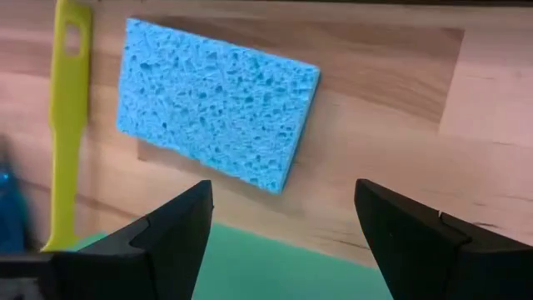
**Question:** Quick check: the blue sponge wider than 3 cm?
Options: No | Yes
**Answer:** Yes

